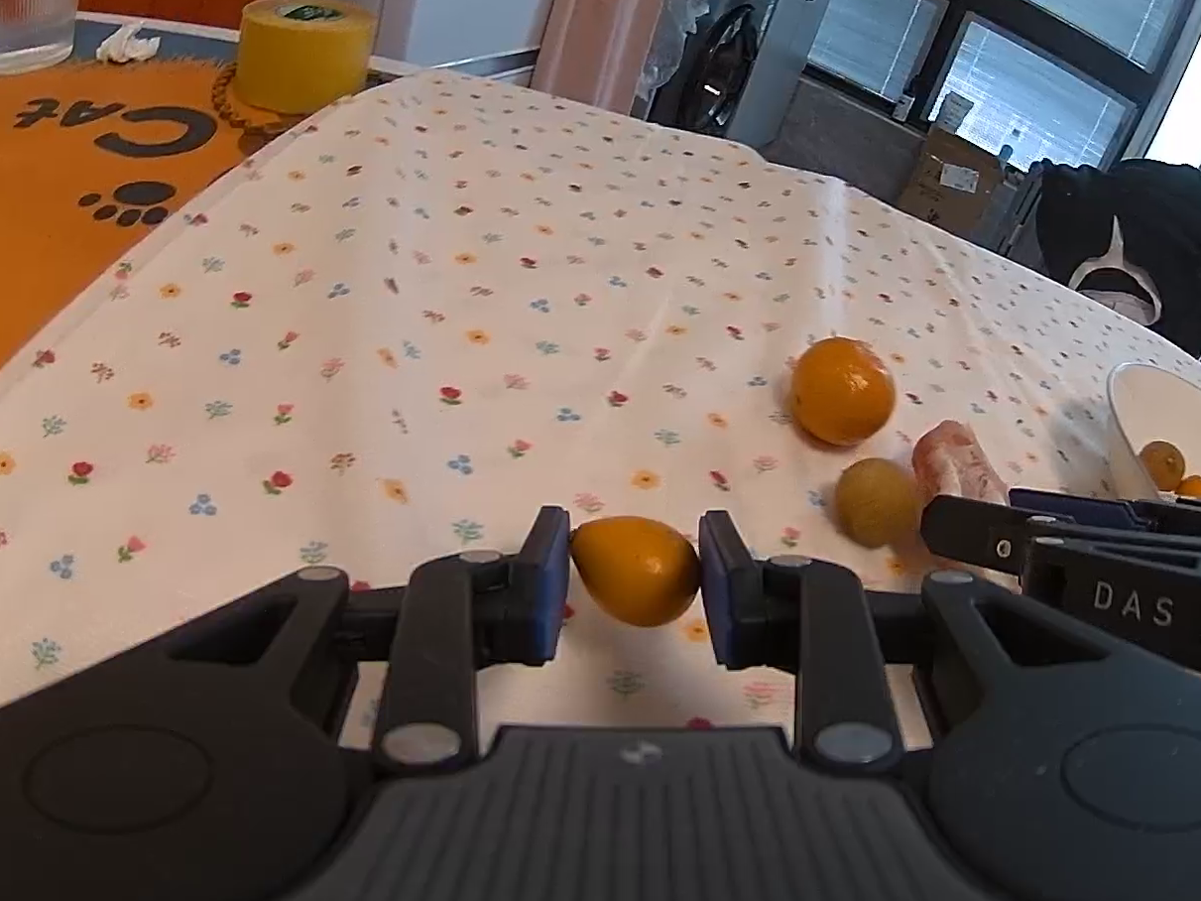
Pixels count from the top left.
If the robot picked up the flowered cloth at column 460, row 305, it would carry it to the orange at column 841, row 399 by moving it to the right in the frame.
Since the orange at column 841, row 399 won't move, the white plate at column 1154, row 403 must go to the left in the image to meet it.
